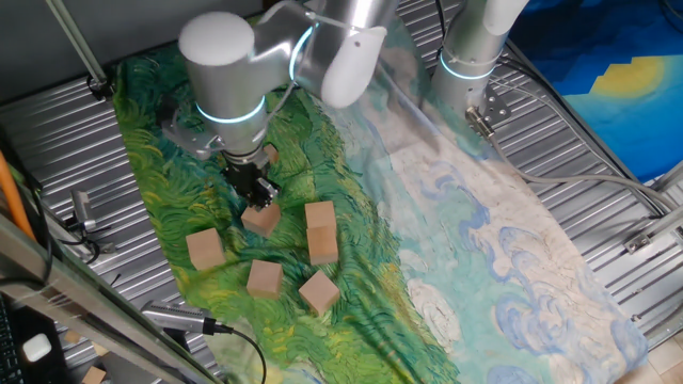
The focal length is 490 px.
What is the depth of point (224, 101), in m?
0.679
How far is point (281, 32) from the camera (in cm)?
65.6
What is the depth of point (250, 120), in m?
0.732
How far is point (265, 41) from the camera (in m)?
0.644
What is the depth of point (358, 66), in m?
0.657
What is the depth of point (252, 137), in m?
0.762
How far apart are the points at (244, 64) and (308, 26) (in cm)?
10.5
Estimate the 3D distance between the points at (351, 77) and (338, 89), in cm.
2.3
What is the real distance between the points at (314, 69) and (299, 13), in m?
0.091
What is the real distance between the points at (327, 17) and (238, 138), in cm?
22.7
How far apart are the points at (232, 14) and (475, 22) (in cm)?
54.2
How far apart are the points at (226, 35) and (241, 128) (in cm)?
16.9
